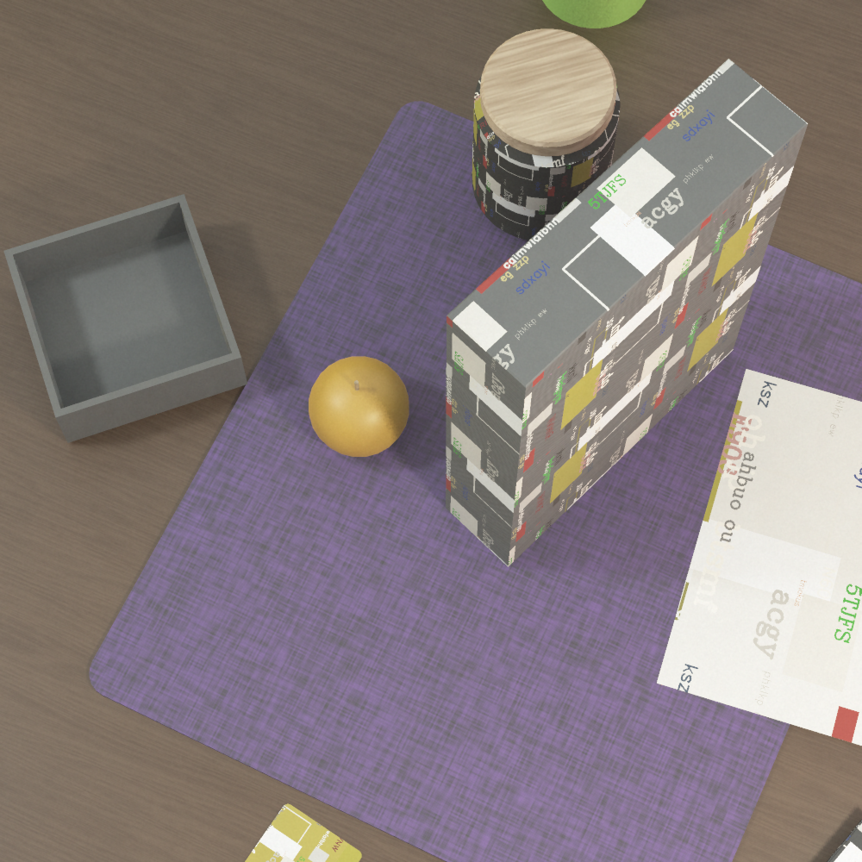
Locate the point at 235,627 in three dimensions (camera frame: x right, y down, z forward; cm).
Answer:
(-11.6, 11.6, 120.2)

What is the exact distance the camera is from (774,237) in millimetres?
1297

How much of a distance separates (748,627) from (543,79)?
1.134 ft

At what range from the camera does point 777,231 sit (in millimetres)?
1298

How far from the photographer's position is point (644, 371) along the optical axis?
1.118 meters

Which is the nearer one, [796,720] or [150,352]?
[796,720]

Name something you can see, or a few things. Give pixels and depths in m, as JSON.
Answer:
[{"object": "jar", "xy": [541, 128], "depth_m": 1.184}]

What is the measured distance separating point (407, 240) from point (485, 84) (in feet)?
0.454

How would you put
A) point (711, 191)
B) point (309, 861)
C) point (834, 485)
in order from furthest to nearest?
point (834, 485)
point (309, 861)
point (711, 191)

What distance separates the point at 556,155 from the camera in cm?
119.1

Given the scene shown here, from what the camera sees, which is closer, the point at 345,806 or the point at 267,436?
the point at 345,806

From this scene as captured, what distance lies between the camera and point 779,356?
4.147 feet

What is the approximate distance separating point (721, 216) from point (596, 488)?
0.891 ft

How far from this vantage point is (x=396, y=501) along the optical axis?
123.1cm

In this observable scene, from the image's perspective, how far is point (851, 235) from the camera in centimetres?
129.7

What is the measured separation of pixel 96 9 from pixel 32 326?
258 mm

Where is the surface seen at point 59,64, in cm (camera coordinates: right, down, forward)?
(-24.7, -24.4, 134.6)

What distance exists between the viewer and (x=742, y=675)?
1.190 meters
